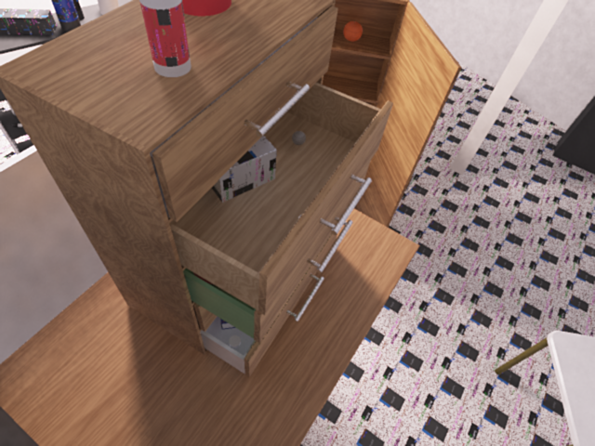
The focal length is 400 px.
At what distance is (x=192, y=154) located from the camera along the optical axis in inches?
19.46

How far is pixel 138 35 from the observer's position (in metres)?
0.563

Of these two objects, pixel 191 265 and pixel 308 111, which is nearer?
pixel 191 265

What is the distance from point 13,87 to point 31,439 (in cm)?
71.8

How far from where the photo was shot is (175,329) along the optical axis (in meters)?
0.927

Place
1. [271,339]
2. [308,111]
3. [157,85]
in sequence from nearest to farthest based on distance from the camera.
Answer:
[157,85], [308,111], [271,339]

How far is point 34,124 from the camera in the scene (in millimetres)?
528

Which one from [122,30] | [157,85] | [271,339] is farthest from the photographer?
[271,339]

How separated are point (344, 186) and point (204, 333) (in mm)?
458

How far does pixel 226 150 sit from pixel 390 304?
5.583ft

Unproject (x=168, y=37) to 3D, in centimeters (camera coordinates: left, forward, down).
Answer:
(15.2, 47.1, -21.9)

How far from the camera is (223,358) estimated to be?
0.932m

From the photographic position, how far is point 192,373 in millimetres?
929

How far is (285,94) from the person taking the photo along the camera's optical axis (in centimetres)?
65.7

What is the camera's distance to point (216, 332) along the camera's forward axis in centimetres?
98.2

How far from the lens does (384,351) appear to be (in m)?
1.922

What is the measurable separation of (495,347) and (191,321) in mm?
1740

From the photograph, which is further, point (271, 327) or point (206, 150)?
point (271, 327)

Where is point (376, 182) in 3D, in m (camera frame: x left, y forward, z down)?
(-0.407, 2.063, -0.209)

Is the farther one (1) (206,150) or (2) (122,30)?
(2) (122,30)

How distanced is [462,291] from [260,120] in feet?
6.196

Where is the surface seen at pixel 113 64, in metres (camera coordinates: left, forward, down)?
(0.238, 0.517, -0.206)

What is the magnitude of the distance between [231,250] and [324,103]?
0.374 m
